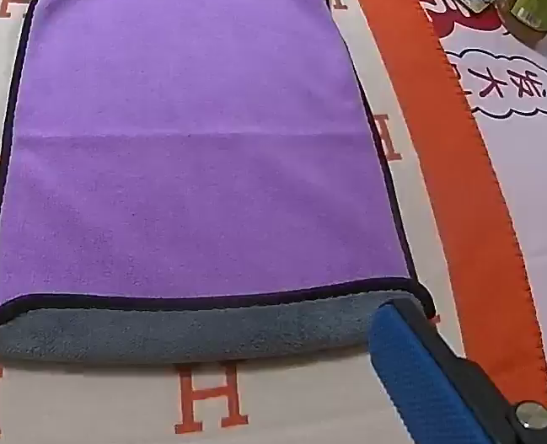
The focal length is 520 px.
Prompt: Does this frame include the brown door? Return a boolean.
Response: False

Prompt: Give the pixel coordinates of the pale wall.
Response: Not in frame.

Prompt: Find the purple towel. Give the pixel, then the depth in mm.
Response: 185,141, 375 mm

